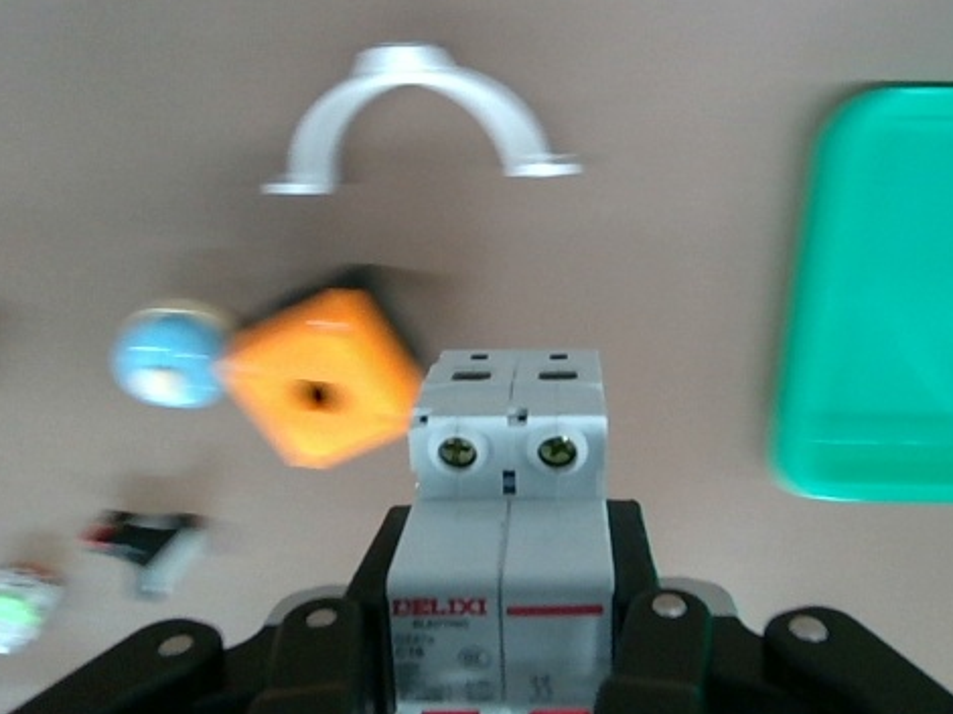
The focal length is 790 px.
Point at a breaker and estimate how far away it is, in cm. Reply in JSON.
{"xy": [503, 562], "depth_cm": 12.8}
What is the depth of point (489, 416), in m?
0.145
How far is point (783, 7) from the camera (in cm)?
39.0
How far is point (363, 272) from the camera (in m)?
0.453
